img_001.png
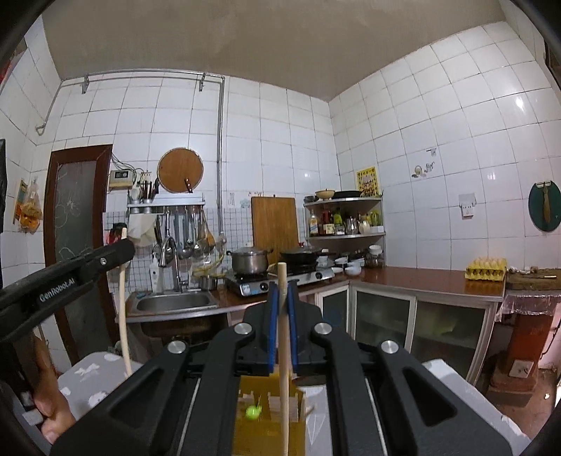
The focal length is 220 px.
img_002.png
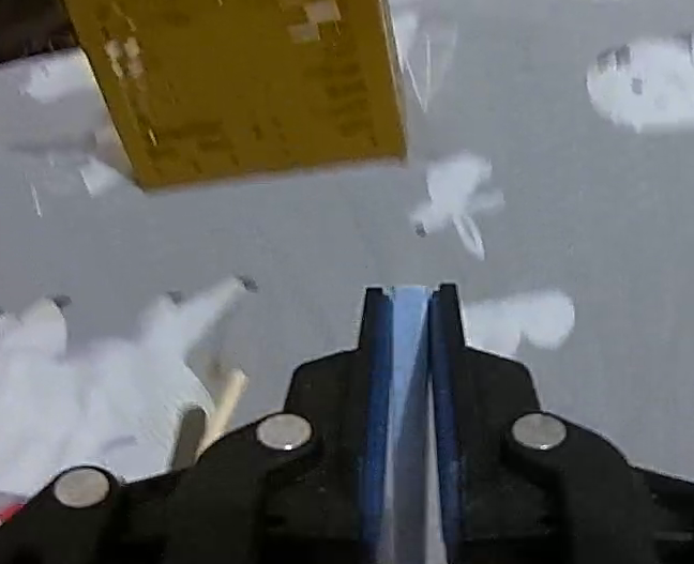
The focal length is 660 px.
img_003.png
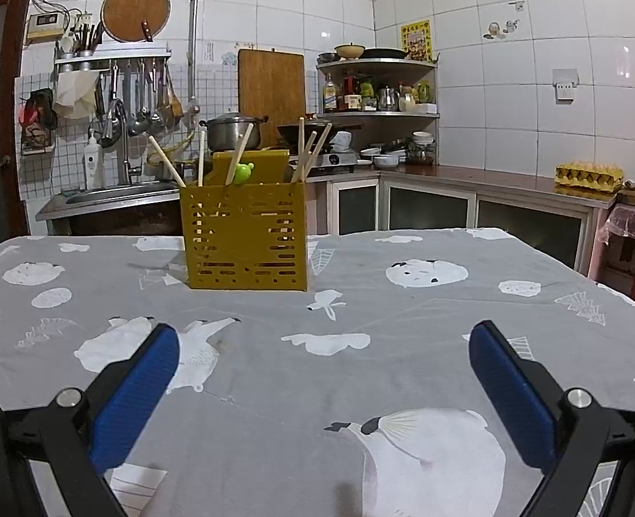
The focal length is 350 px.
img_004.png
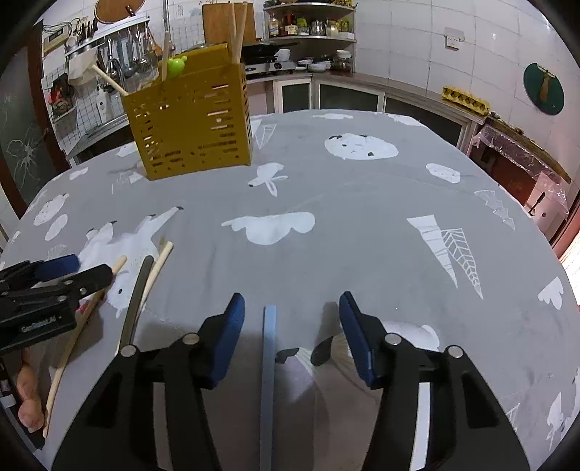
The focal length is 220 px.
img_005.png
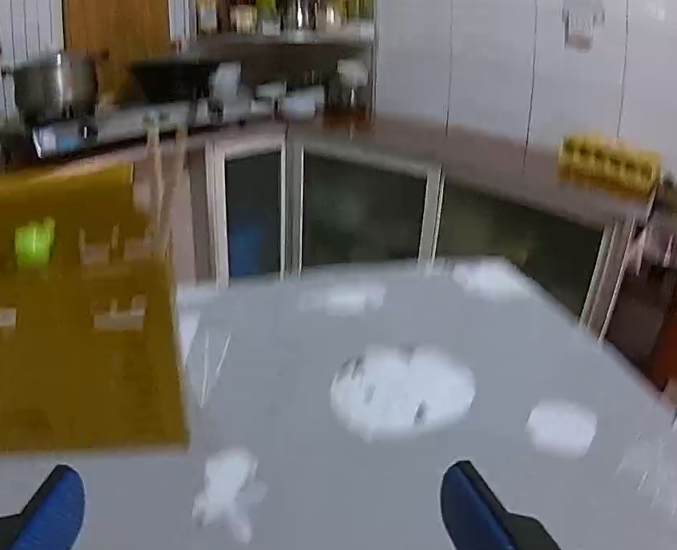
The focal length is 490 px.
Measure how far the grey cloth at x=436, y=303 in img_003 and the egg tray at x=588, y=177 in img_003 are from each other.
1.27m
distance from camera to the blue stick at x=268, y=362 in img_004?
0.11m
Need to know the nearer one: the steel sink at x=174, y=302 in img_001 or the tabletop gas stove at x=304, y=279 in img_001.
the steel sink
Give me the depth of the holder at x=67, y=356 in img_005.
0.24m
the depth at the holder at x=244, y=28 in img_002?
0.28m
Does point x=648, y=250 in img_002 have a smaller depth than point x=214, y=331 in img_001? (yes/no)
yes
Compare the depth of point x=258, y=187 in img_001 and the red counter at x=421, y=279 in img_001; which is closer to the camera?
the red counter at x=421, y=279 in img_001
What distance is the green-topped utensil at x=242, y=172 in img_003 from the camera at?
0.38m
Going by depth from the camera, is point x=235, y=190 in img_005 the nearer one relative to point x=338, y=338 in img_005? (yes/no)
no
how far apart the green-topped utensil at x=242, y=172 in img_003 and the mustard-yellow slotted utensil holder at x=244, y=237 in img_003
0.08m
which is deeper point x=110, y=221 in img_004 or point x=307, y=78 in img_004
point x=307, y=78 in img_004
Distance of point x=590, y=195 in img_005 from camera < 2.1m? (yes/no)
yes
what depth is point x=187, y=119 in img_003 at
1.58m
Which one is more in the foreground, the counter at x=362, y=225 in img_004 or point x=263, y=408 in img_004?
point x=263, y=408 in img_004
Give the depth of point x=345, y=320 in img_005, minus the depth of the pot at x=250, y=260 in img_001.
-0.91m
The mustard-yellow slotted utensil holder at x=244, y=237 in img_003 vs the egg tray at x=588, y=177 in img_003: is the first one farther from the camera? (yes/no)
no
